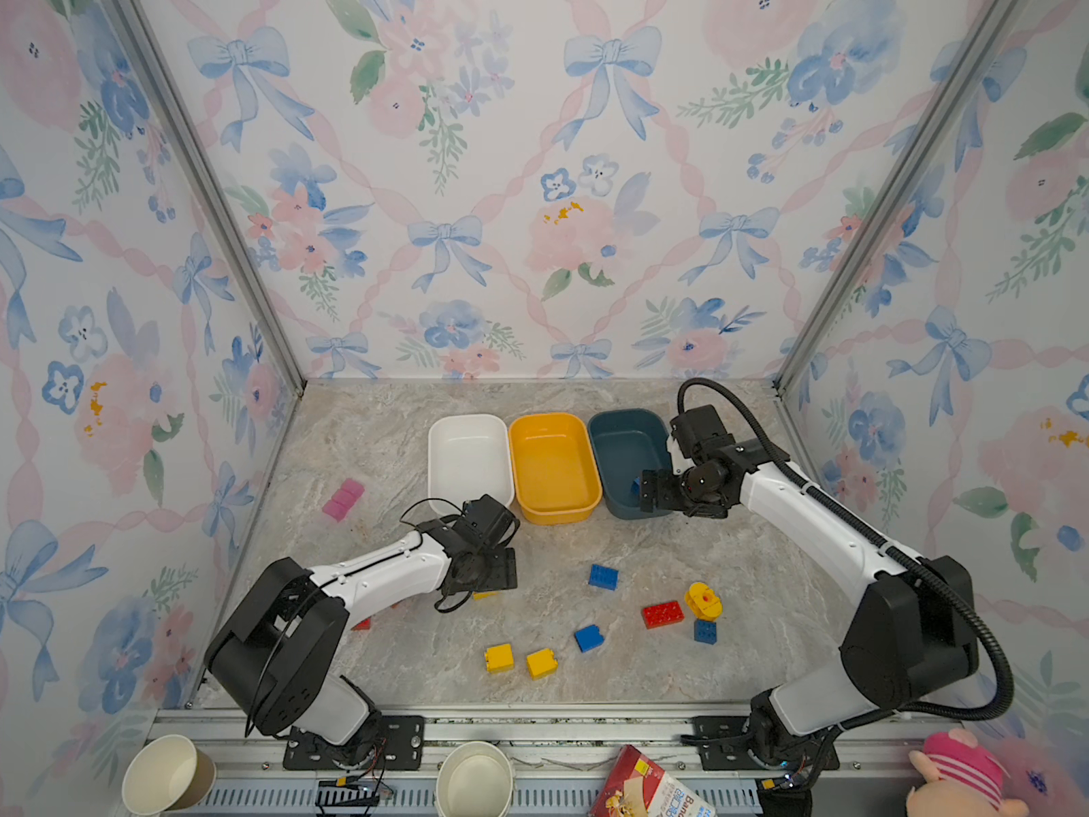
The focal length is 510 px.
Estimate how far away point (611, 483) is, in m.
0.971
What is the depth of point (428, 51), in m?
0.764
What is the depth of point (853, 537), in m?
0.496
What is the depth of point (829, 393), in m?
1.111
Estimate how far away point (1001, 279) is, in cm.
71.3
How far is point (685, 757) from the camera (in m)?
0.746
